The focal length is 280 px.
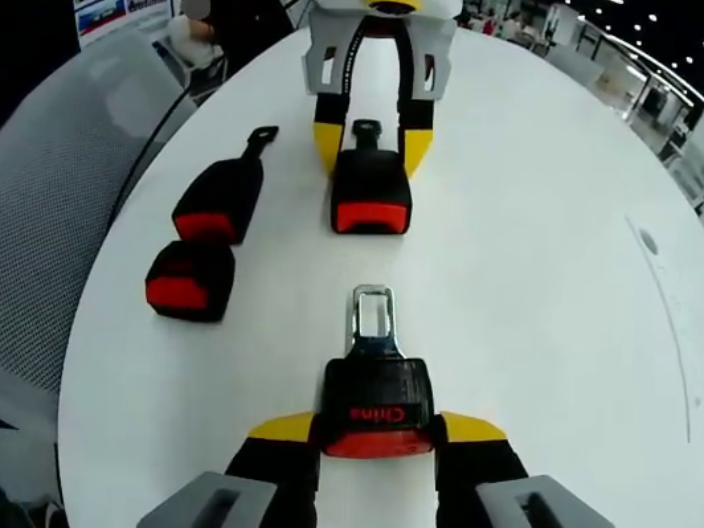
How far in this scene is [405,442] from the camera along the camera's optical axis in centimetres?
10.0

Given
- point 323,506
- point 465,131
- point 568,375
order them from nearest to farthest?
point 323,506 < point 568,375 < point 465,131

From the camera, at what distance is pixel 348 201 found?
0.168m

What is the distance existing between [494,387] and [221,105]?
443 mm

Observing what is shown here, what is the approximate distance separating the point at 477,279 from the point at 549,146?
282 millimetres

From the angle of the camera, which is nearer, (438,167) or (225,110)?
(438,167)

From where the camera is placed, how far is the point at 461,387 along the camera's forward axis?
0.445ft

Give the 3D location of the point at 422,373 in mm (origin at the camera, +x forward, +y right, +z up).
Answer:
(119, 32, -50)

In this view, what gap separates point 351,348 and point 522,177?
0.239 m

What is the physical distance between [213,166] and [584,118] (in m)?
0.712

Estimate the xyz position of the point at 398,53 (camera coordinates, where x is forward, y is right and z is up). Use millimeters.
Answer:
(160, 31, 153)

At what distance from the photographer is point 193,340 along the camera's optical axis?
147mm

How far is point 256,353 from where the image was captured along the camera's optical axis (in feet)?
0.476

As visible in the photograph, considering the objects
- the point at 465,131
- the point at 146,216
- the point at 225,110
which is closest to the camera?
the point at 146,216

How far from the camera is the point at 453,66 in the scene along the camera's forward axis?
451 millimetres

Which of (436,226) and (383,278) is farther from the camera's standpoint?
(436,226)

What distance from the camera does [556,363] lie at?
140mm

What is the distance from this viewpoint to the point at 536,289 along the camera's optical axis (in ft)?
0.557

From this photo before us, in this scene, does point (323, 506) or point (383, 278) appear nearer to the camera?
point (323, 506)

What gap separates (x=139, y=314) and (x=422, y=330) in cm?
19.1

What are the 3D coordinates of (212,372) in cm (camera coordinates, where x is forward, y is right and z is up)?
(13.8, -8.0, -6.0)

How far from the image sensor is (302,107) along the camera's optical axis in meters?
0.302

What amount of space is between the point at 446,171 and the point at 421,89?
86 mm
